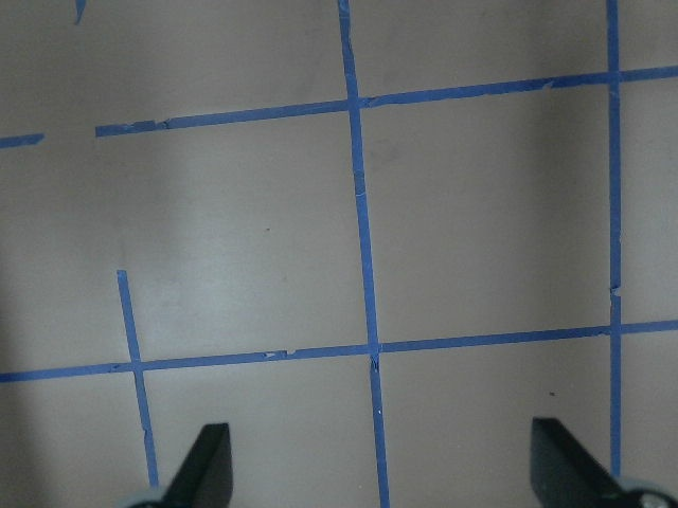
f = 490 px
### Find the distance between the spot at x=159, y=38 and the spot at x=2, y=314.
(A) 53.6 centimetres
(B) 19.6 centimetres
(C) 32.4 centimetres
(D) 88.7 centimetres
C

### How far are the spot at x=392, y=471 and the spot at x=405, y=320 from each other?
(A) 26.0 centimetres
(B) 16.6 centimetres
B

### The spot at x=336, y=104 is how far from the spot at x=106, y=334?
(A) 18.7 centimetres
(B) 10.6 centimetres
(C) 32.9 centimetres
C

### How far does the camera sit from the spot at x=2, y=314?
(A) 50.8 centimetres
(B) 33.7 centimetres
A

